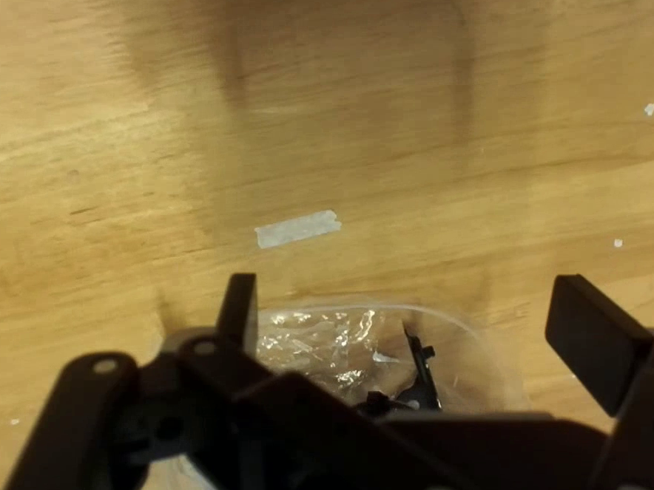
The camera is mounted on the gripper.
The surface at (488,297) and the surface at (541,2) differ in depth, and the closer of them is the surface at (541,2).
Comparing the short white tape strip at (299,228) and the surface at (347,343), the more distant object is the surface at (347,343).
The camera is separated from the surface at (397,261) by 28.5 centimetres.
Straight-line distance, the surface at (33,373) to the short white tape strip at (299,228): 16.9 centimetres.
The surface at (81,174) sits 23.3 centimetres from the camera.
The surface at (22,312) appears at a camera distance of 26.9 centimetres.
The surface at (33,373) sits 29.3 centimetres from the camera.
